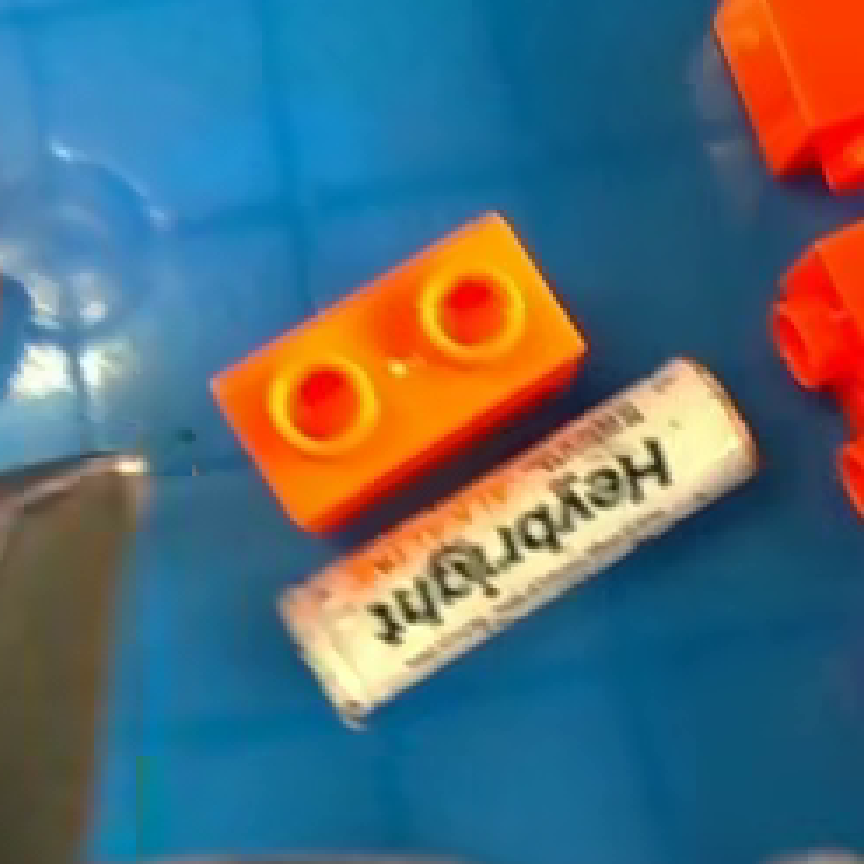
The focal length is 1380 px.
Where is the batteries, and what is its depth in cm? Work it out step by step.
Position in the image: (515, 536)
Edge pixels: (306, 664), (732, 408)
Size in the image = sqrt((732 - 306)^2 + (664 - 408)^2) = 497 px
Actual size ≈ 4.7 cm
Depth = focal length * actual size / size in the image = 1380 * 4.7 / 497 = 13.1 cm
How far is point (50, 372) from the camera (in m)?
0.143
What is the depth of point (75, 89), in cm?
14.6
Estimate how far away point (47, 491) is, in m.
0.092
